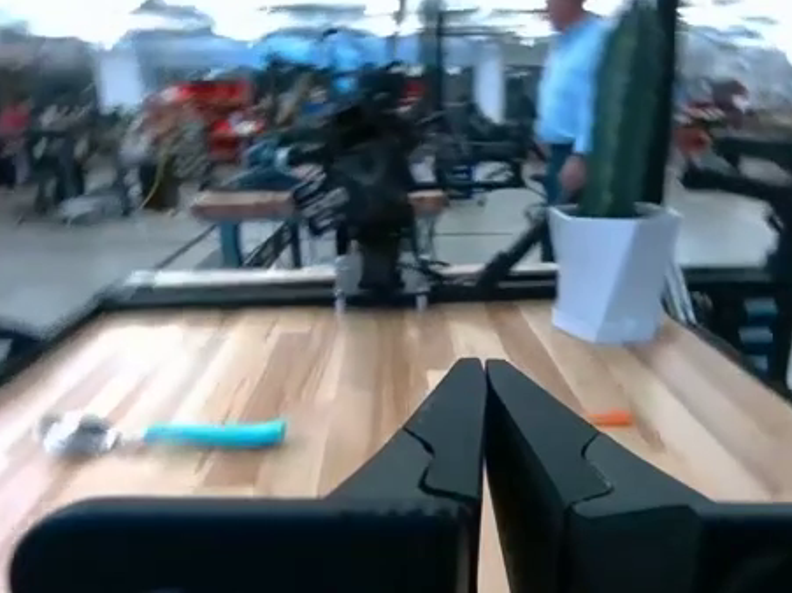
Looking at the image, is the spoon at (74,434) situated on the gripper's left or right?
Confirmed: left.
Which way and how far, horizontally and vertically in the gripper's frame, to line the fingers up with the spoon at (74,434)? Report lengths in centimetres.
You'd move 29.3 cm to the left and 19.9 cm down.
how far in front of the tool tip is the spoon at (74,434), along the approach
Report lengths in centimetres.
27.3 cm ahead.
